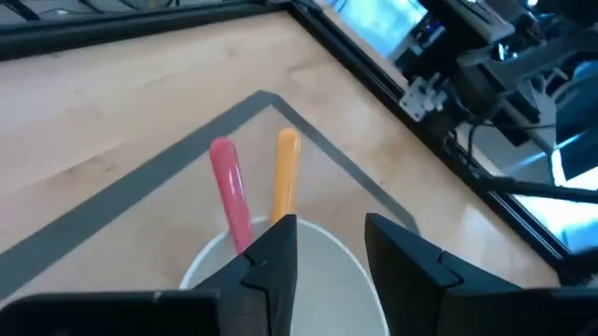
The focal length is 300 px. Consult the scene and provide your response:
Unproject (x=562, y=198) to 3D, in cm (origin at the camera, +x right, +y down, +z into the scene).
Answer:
(43.9, 4.6, 50.4)

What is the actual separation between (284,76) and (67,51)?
10.30 inches

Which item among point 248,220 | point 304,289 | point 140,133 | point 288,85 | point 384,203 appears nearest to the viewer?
point 248,220

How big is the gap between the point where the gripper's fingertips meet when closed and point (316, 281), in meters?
0.15

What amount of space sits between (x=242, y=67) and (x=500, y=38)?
72.5 cm

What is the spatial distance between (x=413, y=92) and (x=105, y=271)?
0.59m

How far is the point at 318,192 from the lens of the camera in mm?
360

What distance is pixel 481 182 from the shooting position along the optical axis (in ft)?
1.83

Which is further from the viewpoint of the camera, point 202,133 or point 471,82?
point 471,82

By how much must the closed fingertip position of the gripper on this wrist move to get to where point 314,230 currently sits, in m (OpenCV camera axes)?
(0.000, 0.026, 0.123)

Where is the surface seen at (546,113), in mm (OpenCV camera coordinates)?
(758, -179, 927)

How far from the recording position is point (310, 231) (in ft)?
0.76

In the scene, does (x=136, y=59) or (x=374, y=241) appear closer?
(x=374, y=241)

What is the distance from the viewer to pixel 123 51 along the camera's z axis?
1.062 feet

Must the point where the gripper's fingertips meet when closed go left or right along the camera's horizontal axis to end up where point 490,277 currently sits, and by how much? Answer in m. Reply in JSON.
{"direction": "right", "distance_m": 0.029}

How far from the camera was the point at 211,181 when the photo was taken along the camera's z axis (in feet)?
0.96

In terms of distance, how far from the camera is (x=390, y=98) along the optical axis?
1.858 feet

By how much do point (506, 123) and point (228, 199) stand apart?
87.1 cm

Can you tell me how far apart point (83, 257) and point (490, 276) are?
0.799 ft

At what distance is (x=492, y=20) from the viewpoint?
82.5 centimetres

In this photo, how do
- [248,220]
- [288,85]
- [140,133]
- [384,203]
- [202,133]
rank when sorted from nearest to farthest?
[248,220] → [140,133] → [202,133] → [384,203] → [288,85]

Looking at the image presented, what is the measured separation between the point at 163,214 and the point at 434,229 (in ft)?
1.19

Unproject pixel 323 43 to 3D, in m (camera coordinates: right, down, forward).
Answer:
(0.043, -0.245, 0.577)

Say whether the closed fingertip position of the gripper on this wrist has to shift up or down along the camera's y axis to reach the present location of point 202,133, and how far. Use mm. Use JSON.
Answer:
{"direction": "up", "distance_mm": 59}

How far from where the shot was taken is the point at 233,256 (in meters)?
0.20

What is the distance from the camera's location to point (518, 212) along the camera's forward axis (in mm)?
585
